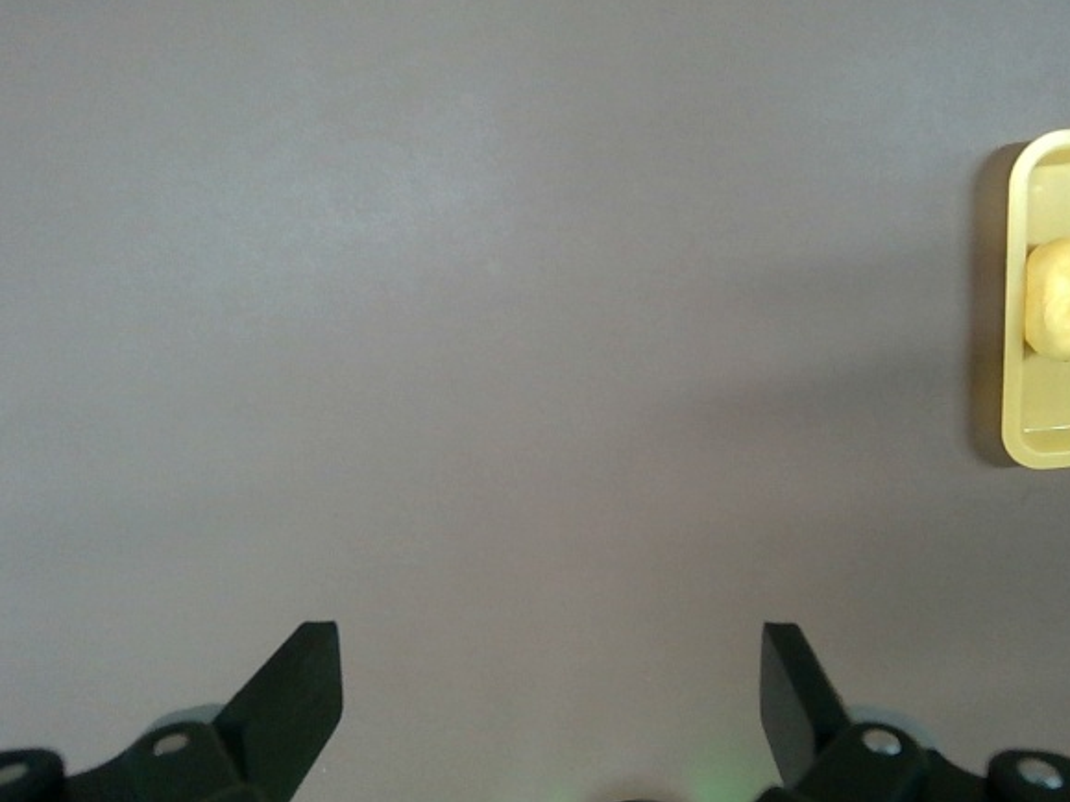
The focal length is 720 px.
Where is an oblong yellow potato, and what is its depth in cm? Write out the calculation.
Pixel: (1065, 272)
Edge pixels: (1063, 359), (1067, 237)
Apparent span = √((1067 − 1063)² + (359 − 237)²) = 122 px
Real span ≈ 9.1 cm
Depth = focal length × real span ÷ apparent span = 720 × 9.1 ÷ 122 = 53.7 cm
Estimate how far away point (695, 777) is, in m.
0.668
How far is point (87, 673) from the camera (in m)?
0.661
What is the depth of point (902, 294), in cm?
56.7
